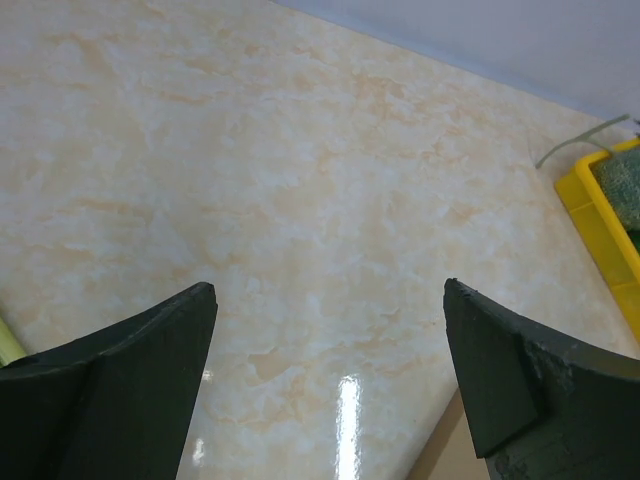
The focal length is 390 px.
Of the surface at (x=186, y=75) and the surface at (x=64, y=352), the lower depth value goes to the surface at (x=64, y=352).
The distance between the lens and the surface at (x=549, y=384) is 7.6 centimeters.
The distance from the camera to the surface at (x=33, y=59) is 39.3 centimeters.
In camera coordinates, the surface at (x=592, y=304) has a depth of 55.1 centimeters.
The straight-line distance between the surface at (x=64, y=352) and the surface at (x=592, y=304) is 64.5 centimeters.
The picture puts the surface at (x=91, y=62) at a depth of 41.2 centimeters.
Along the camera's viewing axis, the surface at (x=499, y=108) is 61.0 centimeters out.
